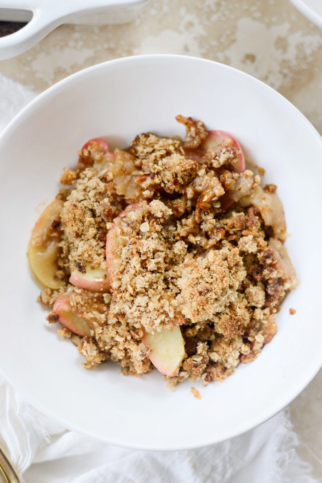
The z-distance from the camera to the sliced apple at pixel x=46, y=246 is 13 inches.
